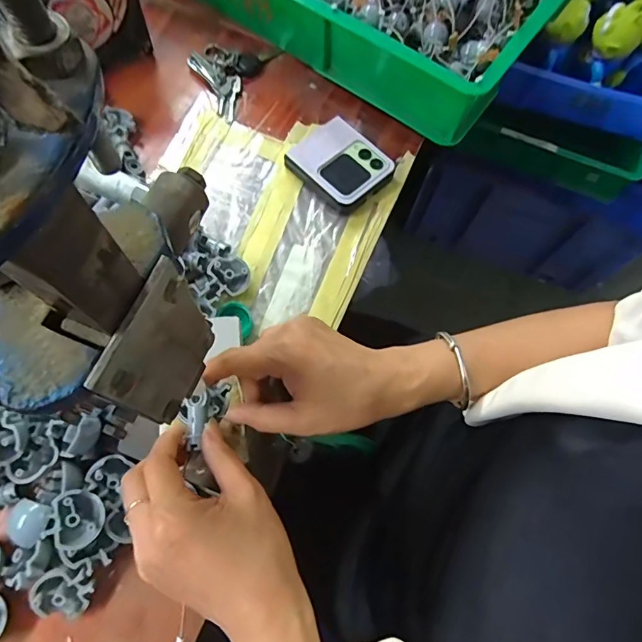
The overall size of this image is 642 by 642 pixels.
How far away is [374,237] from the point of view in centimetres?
44.2

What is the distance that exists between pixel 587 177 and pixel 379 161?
22.63 inches

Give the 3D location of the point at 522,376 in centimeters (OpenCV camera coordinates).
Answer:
(13.4, 3.7, 29.8)

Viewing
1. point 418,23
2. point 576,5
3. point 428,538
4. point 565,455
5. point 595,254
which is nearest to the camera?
point 565,455

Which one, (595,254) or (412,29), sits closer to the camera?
(412,29)

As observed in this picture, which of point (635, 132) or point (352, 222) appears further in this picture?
point (635, 132)

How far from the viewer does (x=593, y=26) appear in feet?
2.54

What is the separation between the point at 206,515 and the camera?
237 mm

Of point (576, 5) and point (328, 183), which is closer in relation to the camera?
point (328, 183)

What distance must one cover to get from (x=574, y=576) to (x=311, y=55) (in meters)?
0.52

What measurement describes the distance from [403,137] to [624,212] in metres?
0.72

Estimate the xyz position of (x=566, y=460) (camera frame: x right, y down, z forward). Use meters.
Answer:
(0.131, 0.075, 0.239)

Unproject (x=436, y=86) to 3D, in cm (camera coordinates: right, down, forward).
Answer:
(10.9, -22.0, 42.0)

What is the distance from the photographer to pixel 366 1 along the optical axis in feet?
1.51

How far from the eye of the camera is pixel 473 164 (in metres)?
0.92

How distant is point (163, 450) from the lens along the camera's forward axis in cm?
26.6

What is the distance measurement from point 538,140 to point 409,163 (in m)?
0.45

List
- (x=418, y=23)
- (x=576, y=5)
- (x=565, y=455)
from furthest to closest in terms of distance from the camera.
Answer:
(x=576, y=5), (x=418, y=23), (x=565, y=455)

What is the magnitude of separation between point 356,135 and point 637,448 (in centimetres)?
36.8

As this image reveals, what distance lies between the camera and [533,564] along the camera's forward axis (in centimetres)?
22.3

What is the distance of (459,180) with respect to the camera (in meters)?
0.98

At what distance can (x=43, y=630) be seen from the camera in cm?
31.2

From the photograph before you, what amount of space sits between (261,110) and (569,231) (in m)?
0.86
